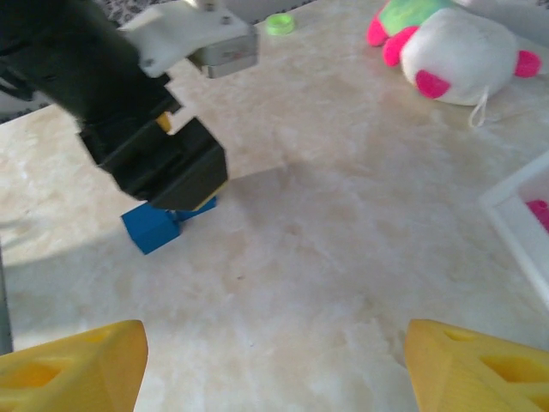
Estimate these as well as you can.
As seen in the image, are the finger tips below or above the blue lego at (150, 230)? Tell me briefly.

The finger tips appear below the blue lego at (150, 230) in the image.

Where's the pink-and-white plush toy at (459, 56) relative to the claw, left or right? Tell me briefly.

Right, I think.

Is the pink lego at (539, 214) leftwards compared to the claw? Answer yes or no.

No.

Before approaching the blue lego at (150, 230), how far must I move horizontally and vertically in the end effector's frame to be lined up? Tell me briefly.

The gripper should go 11.2 cm left and 7.7 cm down.

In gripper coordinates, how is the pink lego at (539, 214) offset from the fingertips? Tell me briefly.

You'd move 23.0 cm right, 5.7 cm down and 18.9 cm forward.

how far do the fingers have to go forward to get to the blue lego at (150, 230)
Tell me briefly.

19.8 cm along the approach axis.

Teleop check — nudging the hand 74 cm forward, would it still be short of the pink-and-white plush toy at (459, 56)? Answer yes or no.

No.

